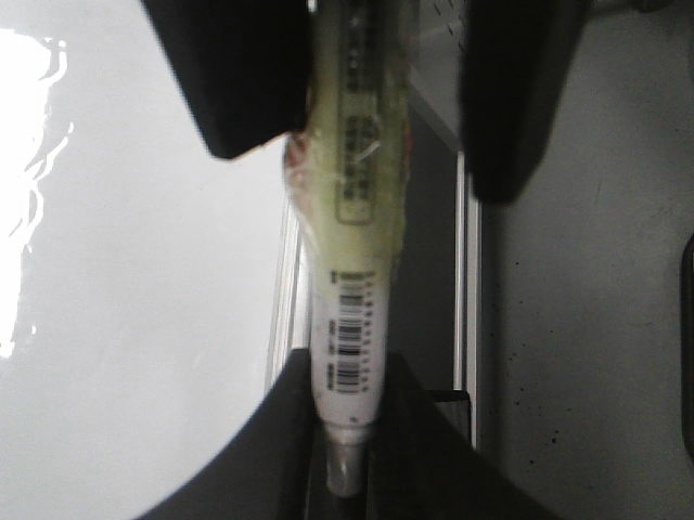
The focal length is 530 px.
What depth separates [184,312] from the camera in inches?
10.41

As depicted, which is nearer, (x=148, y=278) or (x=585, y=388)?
(x=148, y=278)

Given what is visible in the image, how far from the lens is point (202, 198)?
280 mm

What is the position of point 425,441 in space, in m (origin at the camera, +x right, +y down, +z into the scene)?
(0.012, 0.030, 0.080)

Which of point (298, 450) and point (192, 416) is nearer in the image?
point (298, 450)

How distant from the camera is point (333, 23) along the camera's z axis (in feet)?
0.242

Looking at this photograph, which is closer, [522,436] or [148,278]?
[148,278]

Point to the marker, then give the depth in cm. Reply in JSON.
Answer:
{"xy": [348, 325], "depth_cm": 9.0}

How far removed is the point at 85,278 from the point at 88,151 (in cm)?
6.6

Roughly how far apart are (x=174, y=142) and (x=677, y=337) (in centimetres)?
89.4

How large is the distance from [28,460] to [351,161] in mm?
239

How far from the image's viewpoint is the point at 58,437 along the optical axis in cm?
24.2

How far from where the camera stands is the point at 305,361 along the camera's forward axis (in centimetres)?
10.2

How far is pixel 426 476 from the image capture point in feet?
0.233

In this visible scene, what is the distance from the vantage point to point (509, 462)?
0.946 metres

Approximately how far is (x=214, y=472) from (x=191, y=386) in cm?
19.9

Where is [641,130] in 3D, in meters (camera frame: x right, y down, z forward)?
(0.543, -0.199, 0.997)

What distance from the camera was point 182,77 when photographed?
0.071m
